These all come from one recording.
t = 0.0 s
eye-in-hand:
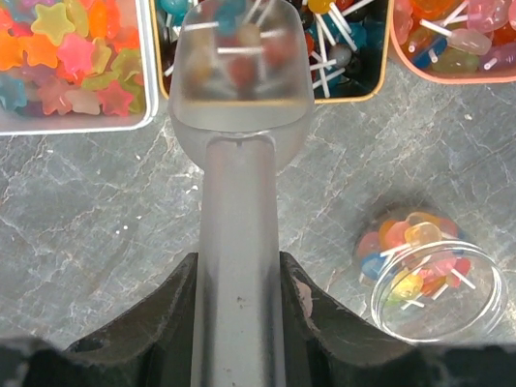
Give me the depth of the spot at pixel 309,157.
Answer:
0.285 metres.
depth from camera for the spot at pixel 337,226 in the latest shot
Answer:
0.308 metres.
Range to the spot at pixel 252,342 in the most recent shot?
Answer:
0.118 metres.
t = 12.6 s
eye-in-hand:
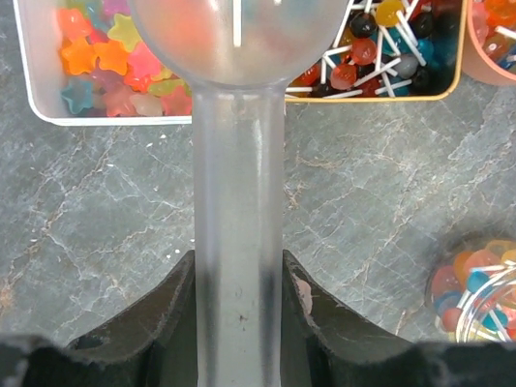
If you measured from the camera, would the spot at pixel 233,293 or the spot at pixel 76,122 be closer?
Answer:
The spot at pixel 233,293.
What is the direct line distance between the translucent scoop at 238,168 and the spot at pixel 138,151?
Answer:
0.180 metres.
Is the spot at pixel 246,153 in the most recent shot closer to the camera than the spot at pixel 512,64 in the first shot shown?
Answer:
Yes.
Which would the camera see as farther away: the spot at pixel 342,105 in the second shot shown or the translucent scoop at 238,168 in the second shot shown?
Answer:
The spot at pixel 342,105 in the second shot shown.
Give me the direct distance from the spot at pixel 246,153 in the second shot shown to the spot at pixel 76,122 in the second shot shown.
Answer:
0.138 metres.
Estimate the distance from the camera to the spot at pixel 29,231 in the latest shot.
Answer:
0.287 metres.
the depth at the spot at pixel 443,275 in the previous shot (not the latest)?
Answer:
0.287 metres.
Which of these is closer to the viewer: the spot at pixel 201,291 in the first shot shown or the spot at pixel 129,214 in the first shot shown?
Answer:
The spot at pixel 201,291 in the first shot shown.
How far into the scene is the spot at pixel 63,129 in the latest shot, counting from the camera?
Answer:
0.272 metres.
